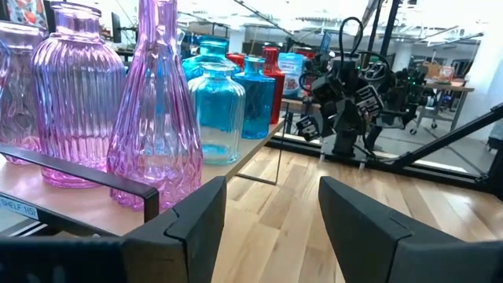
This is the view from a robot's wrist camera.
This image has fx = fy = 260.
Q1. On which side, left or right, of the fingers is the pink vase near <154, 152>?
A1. left

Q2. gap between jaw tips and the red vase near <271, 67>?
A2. 35.0 cm

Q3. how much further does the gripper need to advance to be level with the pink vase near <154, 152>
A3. 6.0 cm

